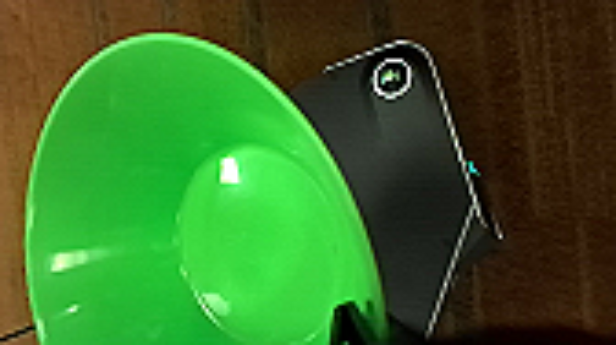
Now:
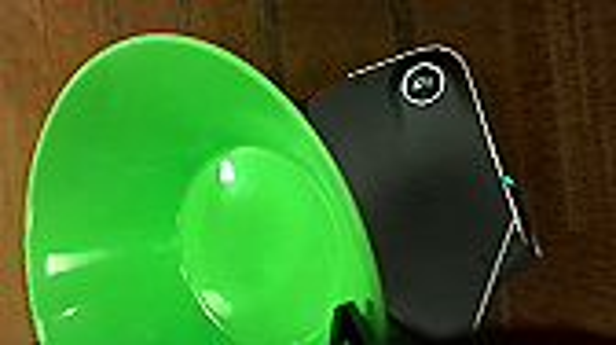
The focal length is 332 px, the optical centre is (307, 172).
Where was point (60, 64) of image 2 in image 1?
[46, 60]
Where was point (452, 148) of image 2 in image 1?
[418, 139]
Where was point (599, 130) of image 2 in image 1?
[562, 123]
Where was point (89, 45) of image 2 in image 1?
[75, 41]
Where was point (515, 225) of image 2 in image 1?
[474, 210]
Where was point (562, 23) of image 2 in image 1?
[530, 20]
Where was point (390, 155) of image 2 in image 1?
[362, 146]
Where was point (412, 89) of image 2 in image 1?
[382, 83]
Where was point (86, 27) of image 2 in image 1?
[71, 22]
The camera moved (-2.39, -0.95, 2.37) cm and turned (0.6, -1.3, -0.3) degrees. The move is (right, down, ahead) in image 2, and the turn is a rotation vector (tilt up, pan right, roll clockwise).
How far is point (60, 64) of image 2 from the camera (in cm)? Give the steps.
Same point in image 1: (46, 60)
Lens distortion: small
Corrected for the turn = (46, 60) rotated by (-0.6, 1.3, 0.3) degrees = (59, 64)
Parallax in x = 59 - 60 = -1 px, too small to triangulate
Estimated depth ≈ 133.8 cm
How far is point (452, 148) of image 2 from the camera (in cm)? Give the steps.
Same point in image 1: (418, 139)
Lens distortion: small
Corrected for the turn = (418, 139) rotated by (-0.6, 1.3, 0.3) degrees = (426, 143)
Parallax in x = 426 - 452 = -26 px
Pixels from centre = 426 - 307 = 119 px
Depth = (focal length · move right - pixels from centre · move ahead) / parallax = (332 · (-2.39) - 119 · 2.37) / (-26) = (-793.48 - 282.03) / (-26) = -1075.51 / (-26) = 41.4 cm
